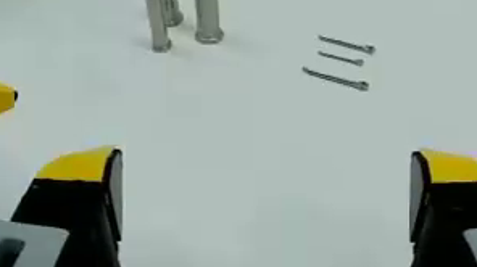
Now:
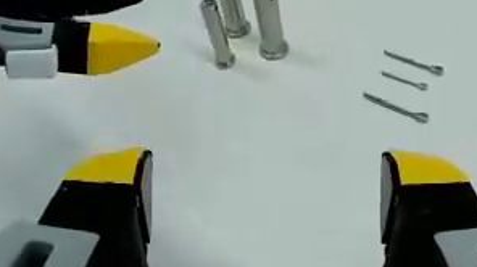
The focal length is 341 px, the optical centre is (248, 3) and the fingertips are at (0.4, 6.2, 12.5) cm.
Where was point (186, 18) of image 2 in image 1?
[118, 11]
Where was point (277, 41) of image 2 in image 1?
[214, 27]
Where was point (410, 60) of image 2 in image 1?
[343, 42]
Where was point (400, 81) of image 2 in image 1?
[336, 58]
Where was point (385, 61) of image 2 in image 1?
[320, 44]
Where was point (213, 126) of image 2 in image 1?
[156, 102]
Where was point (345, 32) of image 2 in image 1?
[277, 22]
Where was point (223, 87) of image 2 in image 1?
[162, 69]
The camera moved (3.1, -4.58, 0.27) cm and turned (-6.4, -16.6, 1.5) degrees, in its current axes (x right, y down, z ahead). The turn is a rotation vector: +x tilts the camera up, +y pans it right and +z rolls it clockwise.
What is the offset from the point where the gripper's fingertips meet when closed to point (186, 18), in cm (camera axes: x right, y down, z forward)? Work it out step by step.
In image 1: (118, 11)
Lens distortion: small
With the camera's turn undone = (118, 11) rotated by (6.4, 16.6, -1.5) degrees = (222, -25)
Parallax in y = -25 - 18 = -43 px
Pixels from centre = -25 - 3 = -28 px
Depth = (focal length * move down - pixels from centre * move ahead) / parallax = (341 * (-4.58) - (-28) * 0.27) / (-43) = (-1561.78 - (-7.56)) / (-43) = -1554.22 / (-43) = 36.1 cm
Right of the camera = (x - centre x) * depth / focal length = (186 - 248) * 36.1 / 341 = -6.6 cm
Down from the camera = (y - centre y) * depth / focal length = (18 - 3) * 36.1 / 341 = 1.6 cm
From the fingertips = (right, down, depth) - fingertips = (-6.6, 1.6, 36.1) - (0.4, 6.2, 12.5) = (-7.0, -4.6, 23.6) cm
Between the fingers? no
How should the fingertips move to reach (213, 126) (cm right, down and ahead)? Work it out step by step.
In image 1: (156, 102)
Lens distortion: small
With the camera's turn undone = (156, 102) rotated by (6.4, 16.6, -1.5) degrees = (260, 60)
Parallax in y = 60 - 126 = -66 px
Pixels from centre = 60 - 3 = 57 px
Depth = (focal length * move down - pixels from centre * move ahead) / parallax = (341 * (-4.58) - 57 * 0.27) / (-66) = (-1561.78 - 15.39) / (-66) = -1577.17 / (-66) = 23.9 cm
Right of the camera ~ -2.6 cm
Down from the camera ~ 9.0 cm
From the fingertips = (right, down, depth) - fingertips = (-2.6, 9.0, 23.9) - (0.4, 6.2, 12.5) = (-3.0, 2.8, 11.4) cm
Between the fingers? no
